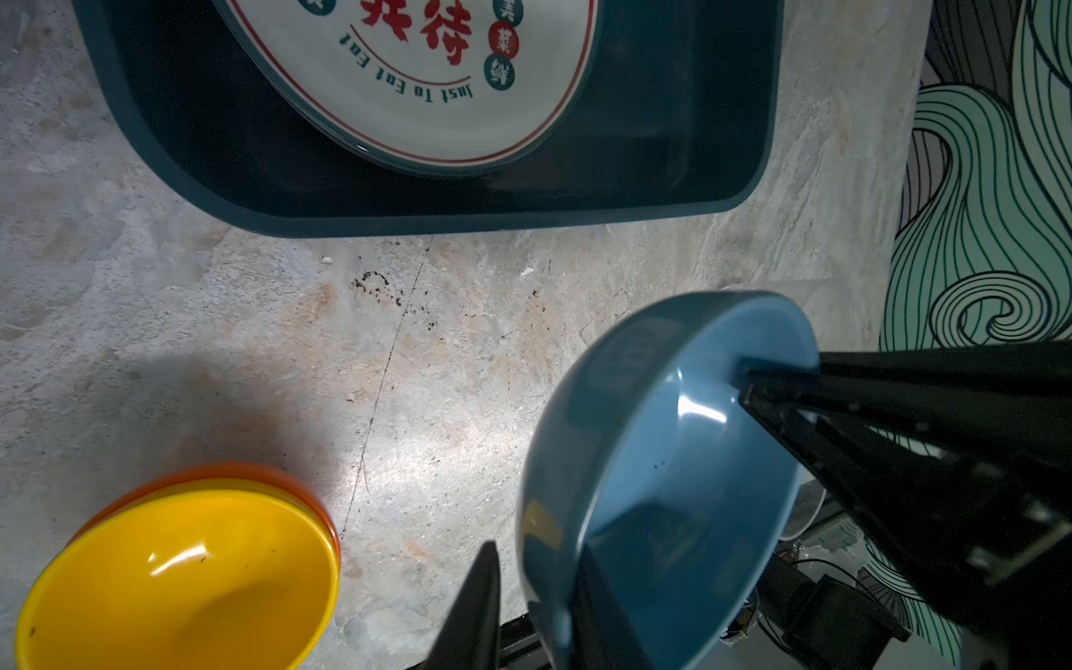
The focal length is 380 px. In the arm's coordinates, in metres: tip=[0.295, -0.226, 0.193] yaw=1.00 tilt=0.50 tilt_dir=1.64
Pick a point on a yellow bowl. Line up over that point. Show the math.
Yellow bowl: at (180, 579)
Going straight down, the gripper lands at: (524, 562)
Gap right in the picture ≈ -0.131 m
Gap up in the picture ≈ -0.087 m
Picture right, in the arm's axes = (cos(yaw), sin(yaw)) = (cos(1.00), sin(1.00)) = (0.540, 0.841)
Picture up, in the arm's axes = (-sin(yaw), cos(yaw)) = (-0.841, 0.540)
Move = gap right × picture right + gap up × picture up = -0.131 × (0.540, 0.841) + (-0.087) × (-0.841, 0.540) = (0.002, -0.157) m
Goal = tip + move = (0.295, -0.226) + (0.002, -0.157) = (0.297, -0.383) m
Distance to move = √(0.002² + (-0.157)²) = 0.157 m
Lined up before moving (within 0.02 m)? 0.157 ≥ 0.02, so no
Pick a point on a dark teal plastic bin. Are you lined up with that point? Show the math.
Dark teal plastic bin: at (522, 224)
Going straight down, the gripper lands at: (524, 562)
Gap right in the picture ≈ 0.048 m
Gap up in the picture ≈ 0.090 m
Picture right, in the arm's axes = (cos(yaw), sin(yaw)) = (cos(1.00), sin(1.00)) = (0.540, 0.841)
Picture up, in the arm's axes = (-sin(yaw), cos(yaw)) = (-0.841, 0.540)
Move = gap right × picture right + gap up × picture up = 0.048 × (0.540, 0.841) + 0.090 × (-0.841, 0.540) = (-0.050, 0.089) m
Goal = tip + move = (0.295, -0.226) + (-0.050, 0.089) = (0.245, -0.137) m
Distance to move = √((-0.050)² + 0.089²) = 0.102 m
Lined up (within 0.02 m)? 0.102 ≥ 0.02, so no
